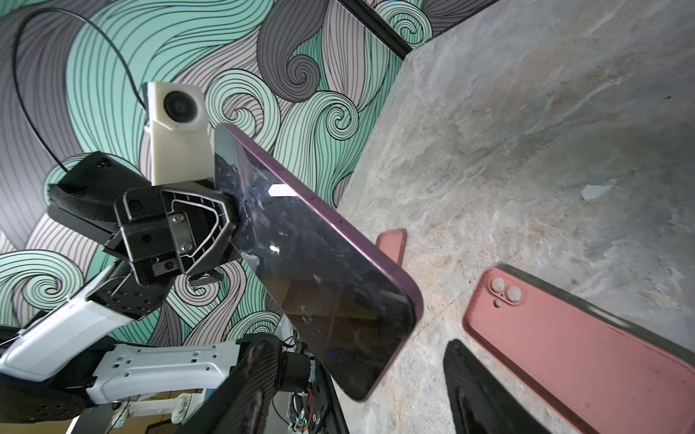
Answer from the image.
In the wrist view, how should the gripper be shifted to sit in line with the purple-edged phone seen at (x=344, y=293)? -> Adjust 0.4 cm left and 1.7 cm up.
Would the hand remain short of the purple-edged phone seen at (x=344, y=293) following a 3 cm forward move along its axis? (Y/N) -> N
